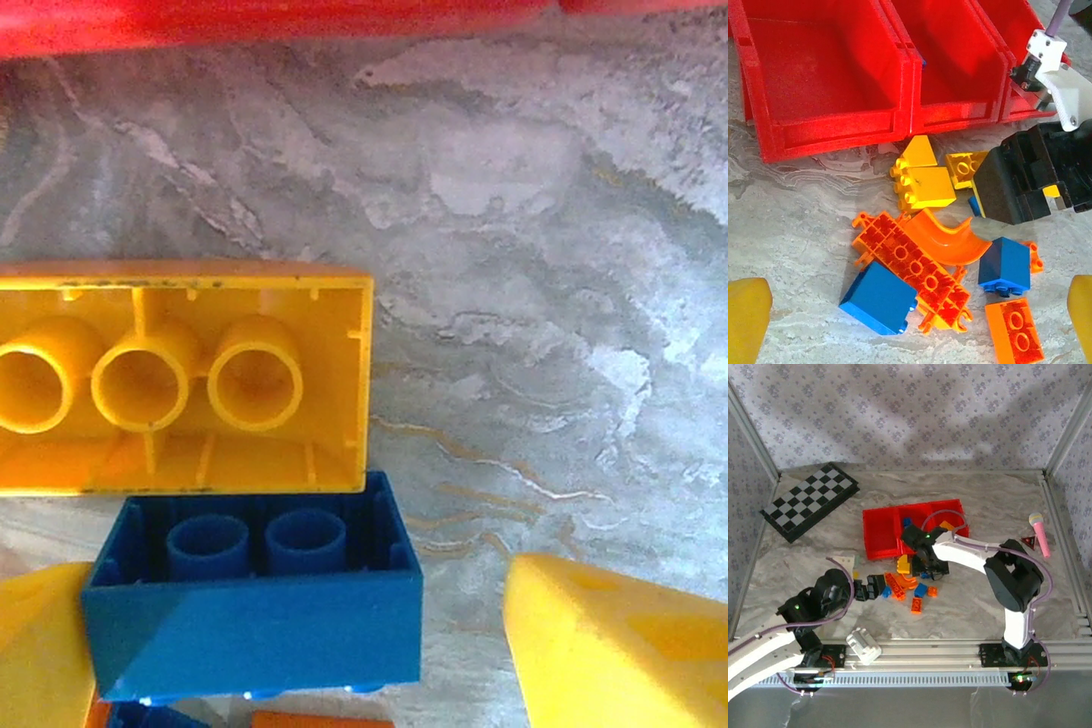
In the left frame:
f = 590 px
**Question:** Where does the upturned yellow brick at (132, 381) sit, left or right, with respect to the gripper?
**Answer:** I'd say left.

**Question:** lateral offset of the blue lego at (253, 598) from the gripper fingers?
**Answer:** I'd say 0.7 cm to the left.

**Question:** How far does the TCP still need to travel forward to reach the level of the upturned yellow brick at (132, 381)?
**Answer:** Roughly 1.0 cm ahead of the tips.

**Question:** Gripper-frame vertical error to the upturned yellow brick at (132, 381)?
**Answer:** Approximately 3.2 cm up.

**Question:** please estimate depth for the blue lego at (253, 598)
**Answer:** Roughly 8.1 cm.

